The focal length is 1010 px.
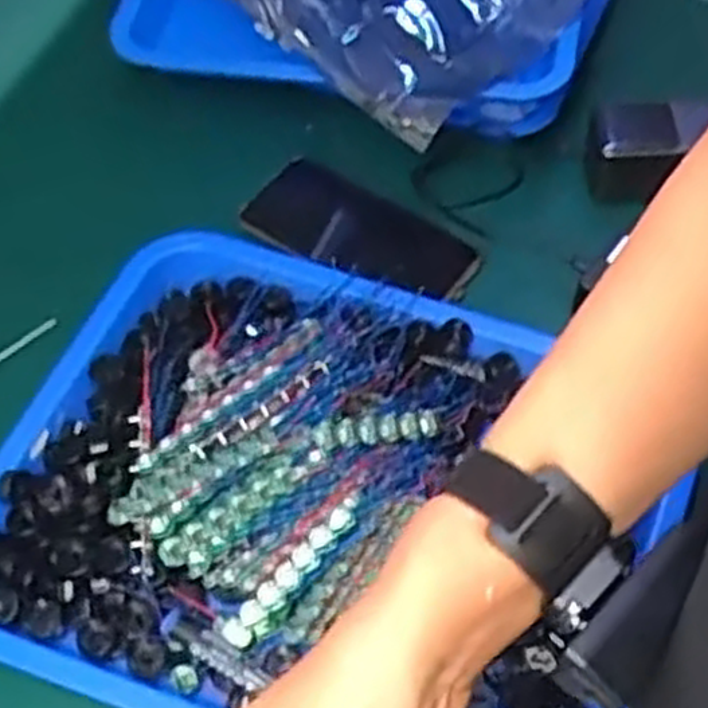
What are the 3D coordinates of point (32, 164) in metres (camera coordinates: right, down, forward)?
(-0.245, -0.144, 0.818)

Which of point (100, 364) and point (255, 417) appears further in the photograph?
point (100, 364)

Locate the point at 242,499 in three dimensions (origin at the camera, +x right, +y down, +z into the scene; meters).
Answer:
(-0.060, 0.079, 0.547)

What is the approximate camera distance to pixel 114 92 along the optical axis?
0.836 metres

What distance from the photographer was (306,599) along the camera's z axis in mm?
541

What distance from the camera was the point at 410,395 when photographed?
61.0cm

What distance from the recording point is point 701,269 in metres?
0.337

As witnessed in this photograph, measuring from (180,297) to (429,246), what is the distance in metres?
0.172

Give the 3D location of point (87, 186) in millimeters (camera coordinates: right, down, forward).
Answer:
(-214, -134, 856)

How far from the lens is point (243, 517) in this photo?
1.794ft

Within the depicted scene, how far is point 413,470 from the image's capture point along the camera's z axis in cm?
57.1

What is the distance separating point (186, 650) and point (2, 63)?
0.577m

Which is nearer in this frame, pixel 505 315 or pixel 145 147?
pixel 505 315

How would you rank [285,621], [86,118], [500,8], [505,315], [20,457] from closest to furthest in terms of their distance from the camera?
[285,621], [20,457], [505,315], [500,8], [86,118]

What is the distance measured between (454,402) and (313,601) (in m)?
0.150

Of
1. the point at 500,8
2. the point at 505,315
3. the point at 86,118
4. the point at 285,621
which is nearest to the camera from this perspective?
the point at 285,621

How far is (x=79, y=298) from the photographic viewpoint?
854mm

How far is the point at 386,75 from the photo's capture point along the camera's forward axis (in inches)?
27.65

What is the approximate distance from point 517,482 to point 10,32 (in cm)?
72.6

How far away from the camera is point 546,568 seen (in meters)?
0.342

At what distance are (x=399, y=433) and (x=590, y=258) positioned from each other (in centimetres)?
18.5

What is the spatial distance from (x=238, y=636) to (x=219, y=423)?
117 mm

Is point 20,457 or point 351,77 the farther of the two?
point 351,77
